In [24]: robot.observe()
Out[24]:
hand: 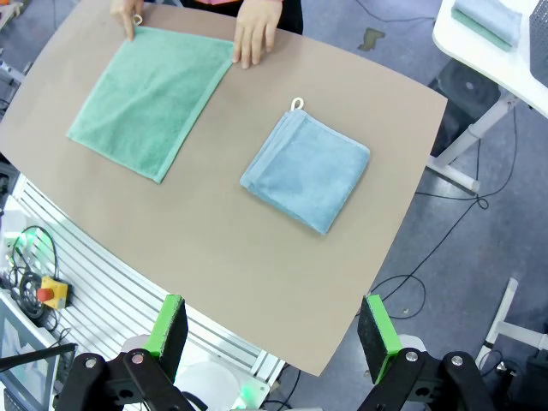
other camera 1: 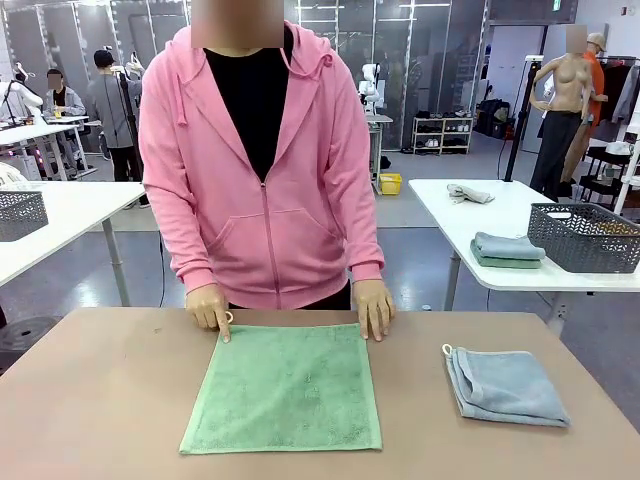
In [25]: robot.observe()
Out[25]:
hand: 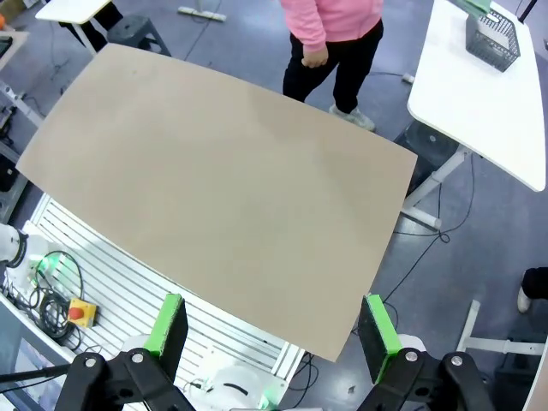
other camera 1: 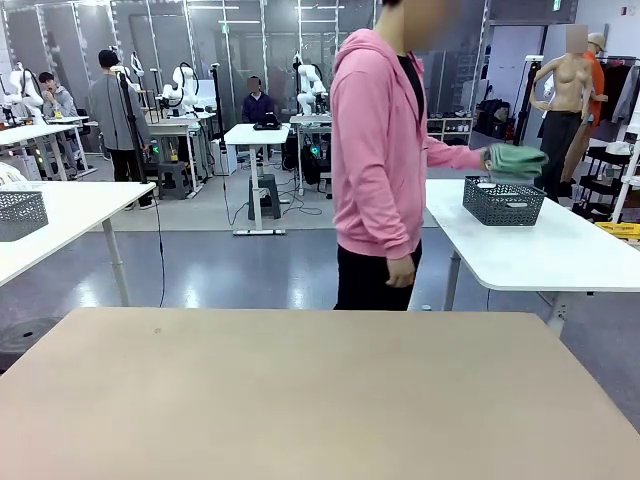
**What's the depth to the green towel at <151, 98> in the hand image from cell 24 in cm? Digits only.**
62

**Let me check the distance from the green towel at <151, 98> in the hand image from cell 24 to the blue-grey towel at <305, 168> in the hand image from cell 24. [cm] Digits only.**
38

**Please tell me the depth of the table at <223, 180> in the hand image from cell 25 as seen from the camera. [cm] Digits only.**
79

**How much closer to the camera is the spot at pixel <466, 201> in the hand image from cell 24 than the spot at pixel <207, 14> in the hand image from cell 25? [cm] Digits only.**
81

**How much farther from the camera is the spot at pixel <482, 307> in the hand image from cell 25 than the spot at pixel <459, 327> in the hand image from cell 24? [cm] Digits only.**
25

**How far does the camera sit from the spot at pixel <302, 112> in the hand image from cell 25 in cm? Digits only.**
85

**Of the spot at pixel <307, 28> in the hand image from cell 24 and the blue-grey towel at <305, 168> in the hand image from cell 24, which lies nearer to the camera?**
blue-grey towel at <305, 168> in the hand image from cell 24

